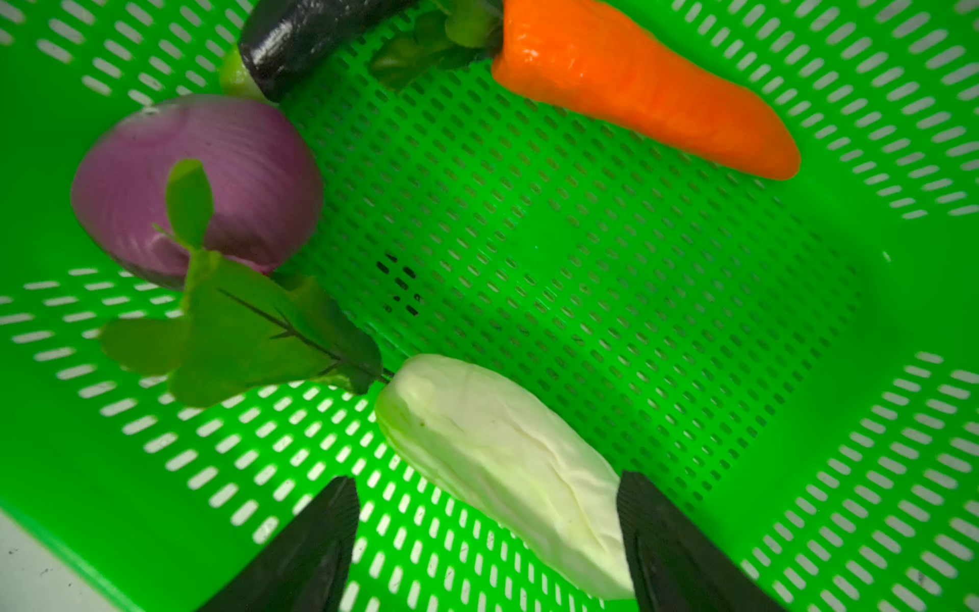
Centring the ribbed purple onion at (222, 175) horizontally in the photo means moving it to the right.
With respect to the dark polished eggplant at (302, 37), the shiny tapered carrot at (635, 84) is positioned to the right in the frame.
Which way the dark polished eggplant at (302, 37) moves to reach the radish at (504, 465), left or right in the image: right.
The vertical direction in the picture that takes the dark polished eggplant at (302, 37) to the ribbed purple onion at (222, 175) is down.
